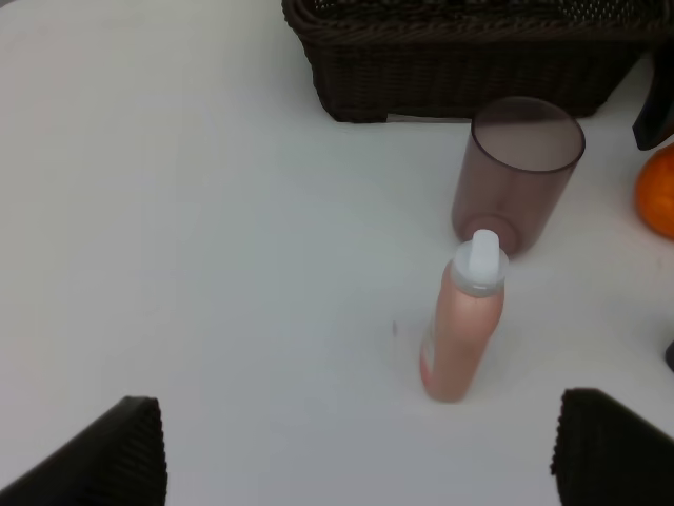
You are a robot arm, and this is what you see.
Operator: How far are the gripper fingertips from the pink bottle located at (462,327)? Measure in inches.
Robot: The gap is 8.6 inches.
